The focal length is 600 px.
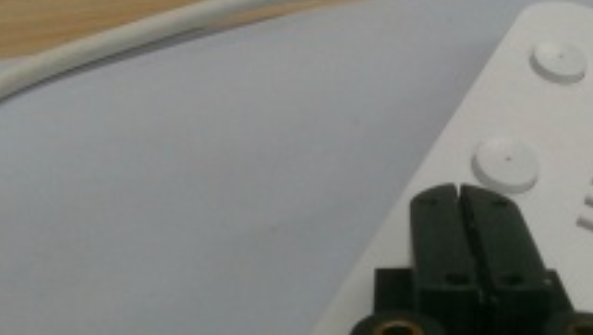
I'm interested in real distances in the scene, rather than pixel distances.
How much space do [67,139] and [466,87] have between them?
0.120 meters

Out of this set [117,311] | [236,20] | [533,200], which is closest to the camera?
[533,200]

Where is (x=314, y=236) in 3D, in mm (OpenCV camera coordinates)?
(5, 18, 154)

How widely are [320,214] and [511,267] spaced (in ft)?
0.276

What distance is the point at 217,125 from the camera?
0.181 meters

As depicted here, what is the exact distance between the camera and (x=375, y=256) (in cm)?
9.6

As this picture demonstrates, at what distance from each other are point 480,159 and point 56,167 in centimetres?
11.2

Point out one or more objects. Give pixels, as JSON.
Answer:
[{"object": "white cable", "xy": [59, 62]}]

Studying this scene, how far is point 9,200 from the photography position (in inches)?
6.49

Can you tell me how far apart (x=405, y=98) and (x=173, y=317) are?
0.096 m

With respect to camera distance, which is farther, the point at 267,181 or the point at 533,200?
the point at 267,181

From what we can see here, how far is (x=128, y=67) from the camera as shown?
7.83 inches

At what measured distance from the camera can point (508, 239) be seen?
0.276ft

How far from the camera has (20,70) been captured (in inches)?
7.51

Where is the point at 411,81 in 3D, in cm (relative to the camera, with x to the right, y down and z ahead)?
(3.8, -2.8, 19.3)

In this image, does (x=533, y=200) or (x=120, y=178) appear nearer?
(x=533, y=200)

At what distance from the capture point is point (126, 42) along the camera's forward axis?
199mm

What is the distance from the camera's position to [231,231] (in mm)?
156
